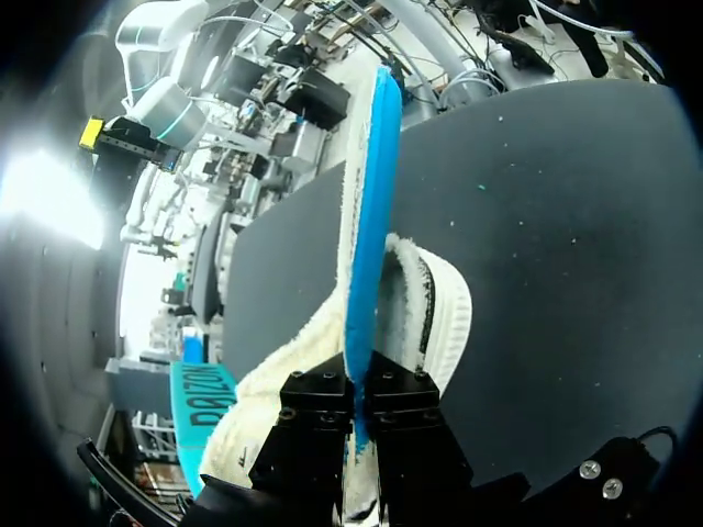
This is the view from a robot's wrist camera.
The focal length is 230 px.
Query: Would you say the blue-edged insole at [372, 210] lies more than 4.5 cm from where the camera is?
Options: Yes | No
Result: Yes
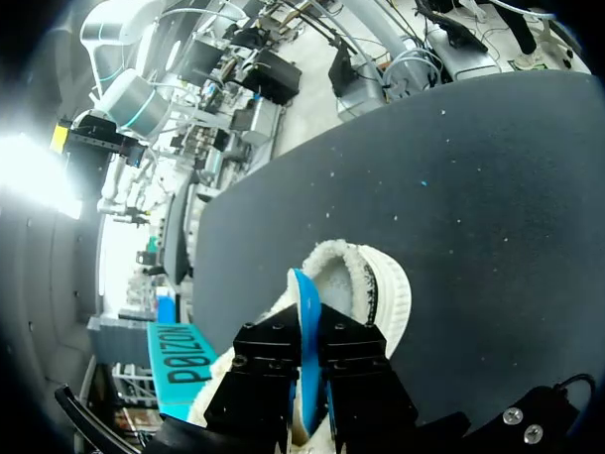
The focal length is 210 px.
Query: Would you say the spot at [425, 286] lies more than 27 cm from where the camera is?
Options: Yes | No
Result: No
